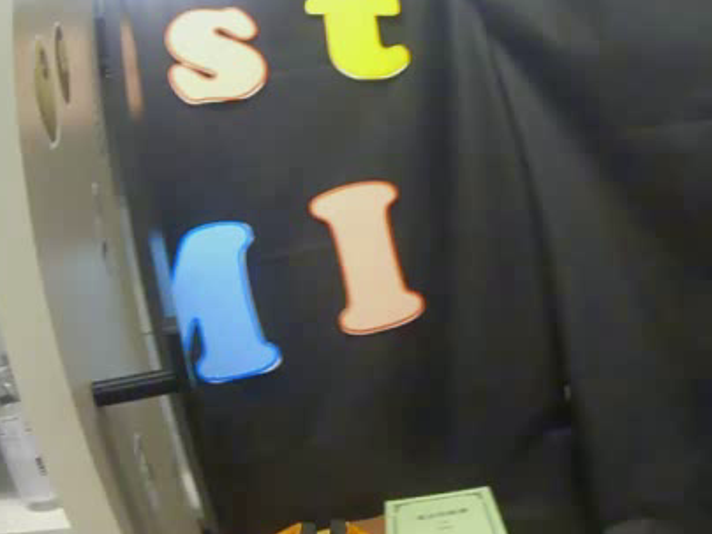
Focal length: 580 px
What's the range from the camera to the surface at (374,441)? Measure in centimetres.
105 cm.
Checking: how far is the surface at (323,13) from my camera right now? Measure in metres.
1.06 m.
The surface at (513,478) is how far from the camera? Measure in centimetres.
109 cm.
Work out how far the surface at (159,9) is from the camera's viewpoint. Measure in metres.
0.92 m.
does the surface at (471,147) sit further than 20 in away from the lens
Yes.
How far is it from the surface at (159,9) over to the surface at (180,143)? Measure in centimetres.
32 cm.
